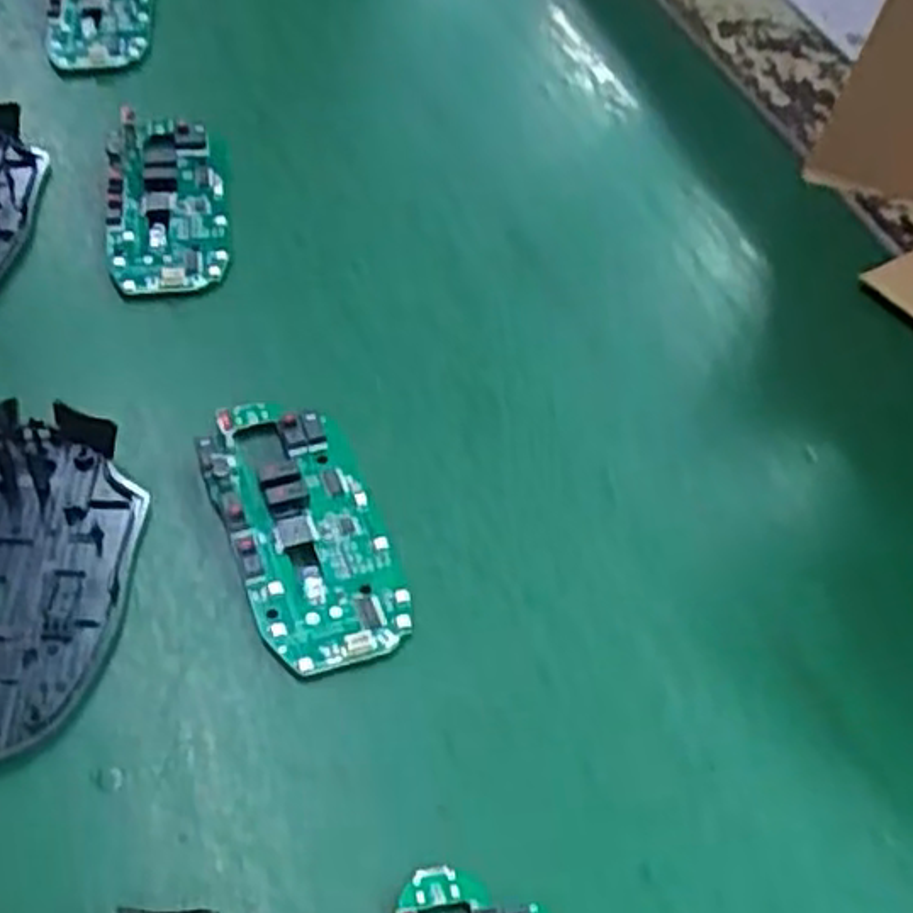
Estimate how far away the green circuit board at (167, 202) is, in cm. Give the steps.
Edge pixels: (168, 119), (167, 296)
Physical size ~ 6.6 cm
Size in pixels = sqrt((168 - 167)**2 + (296 - 119)**2) = 177 px
Focal length ~ 1110 px
Depth = focal length * physical size / size in pixels = 1110 * 6.6 / 177 = 41.4 cm
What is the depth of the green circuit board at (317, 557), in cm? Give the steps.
Edge pixels: (256, 403), (354, 666)
Physical size ~ 8.4 cm
Size in pixels = sqrt((354 - 256)**2 + (666 - 403)**2) = 281 px
Depth = focal length * physical size / size in pixels = 1110 * 8.4 / 281 = 33.2 cm
